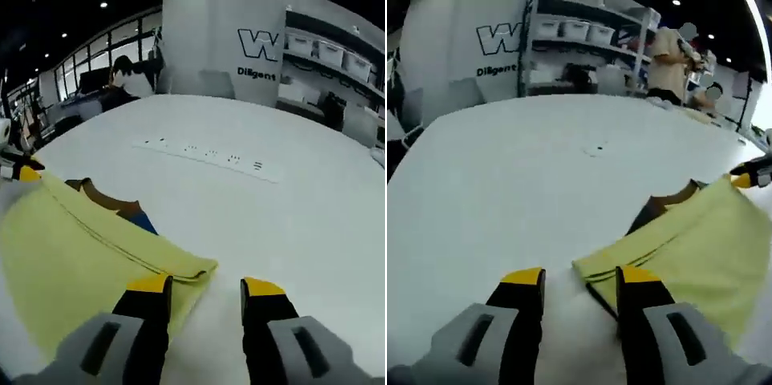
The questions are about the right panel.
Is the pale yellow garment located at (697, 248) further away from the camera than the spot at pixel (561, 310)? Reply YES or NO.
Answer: YES
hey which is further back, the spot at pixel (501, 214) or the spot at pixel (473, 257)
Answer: the spot at pixel (501, 214)
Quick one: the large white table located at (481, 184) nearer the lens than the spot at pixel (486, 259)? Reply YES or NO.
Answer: NO
